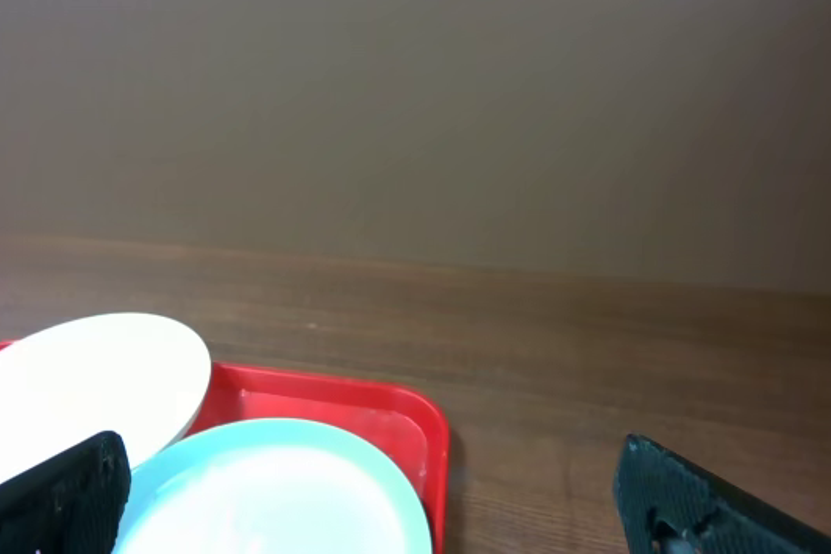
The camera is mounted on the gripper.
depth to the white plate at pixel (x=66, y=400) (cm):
39
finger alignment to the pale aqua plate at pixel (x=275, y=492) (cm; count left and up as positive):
(6, -18)
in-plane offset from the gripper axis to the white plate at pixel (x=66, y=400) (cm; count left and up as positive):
(24, -18)
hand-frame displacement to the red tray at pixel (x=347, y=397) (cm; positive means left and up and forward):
(2, -18, 24)
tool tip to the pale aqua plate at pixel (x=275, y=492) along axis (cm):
15
